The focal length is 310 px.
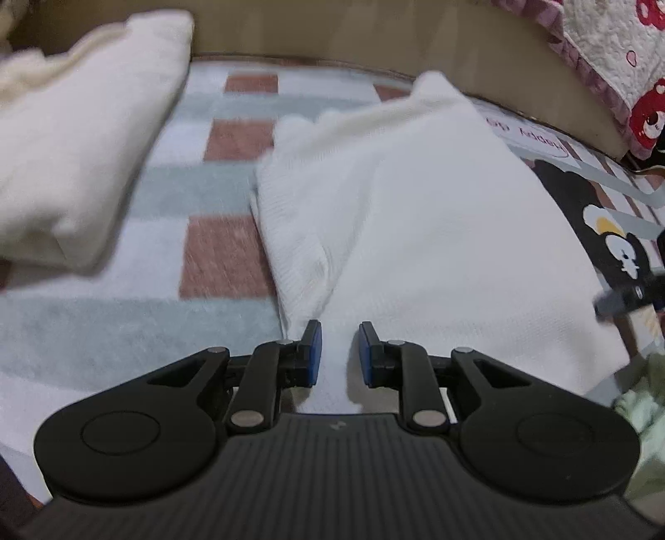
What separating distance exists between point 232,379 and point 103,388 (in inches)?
5.14

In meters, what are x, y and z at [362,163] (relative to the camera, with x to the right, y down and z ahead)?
(0.020, -0.077, 0.242)

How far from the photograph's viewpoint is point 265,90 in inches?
13.55

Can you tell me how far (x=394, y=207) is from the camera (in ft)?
0.72

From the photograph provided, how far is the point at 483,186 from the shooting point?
0.782 ft

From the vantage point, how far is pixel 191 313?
181 mm

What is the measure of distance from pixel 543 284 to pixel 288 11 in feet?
1.52

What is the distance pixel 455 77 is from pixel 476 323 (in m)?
0.47

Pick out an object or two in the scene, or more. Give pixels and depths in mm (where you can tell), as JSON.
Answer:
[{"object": "checked blanket", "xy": [224, 249], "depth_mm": 212}, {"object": "tan headboard", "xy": [332, 37], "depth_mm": 386}, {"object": "folded cream garment", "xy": [75, 145]}, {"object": "folded white ribbed garment", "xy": [415, 207], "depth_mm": 220}, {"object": "ruffled quilt", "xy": [614, 62]}]

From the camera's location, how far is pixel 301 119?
0.28 meters

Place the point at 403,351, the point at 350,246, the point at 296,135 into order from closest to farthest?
the point at 403,351 → the point at 350,246 → the point at 296,135

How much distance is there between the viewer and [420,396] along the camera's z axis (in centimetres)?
7.0

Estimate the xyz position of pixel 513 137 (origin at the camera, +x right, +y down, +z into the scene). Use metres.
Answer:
(0.301, -0.207, 0.439)

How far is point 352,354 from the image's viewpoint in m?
0.16

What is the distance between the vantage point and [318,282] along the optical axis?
0.18 m

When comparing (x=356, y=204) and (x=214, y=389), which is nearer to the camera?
(x=214, y=389)

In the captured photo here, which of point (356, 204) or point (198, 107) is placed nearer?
point (356, 204)

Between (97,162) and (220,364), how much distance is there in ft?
0.62
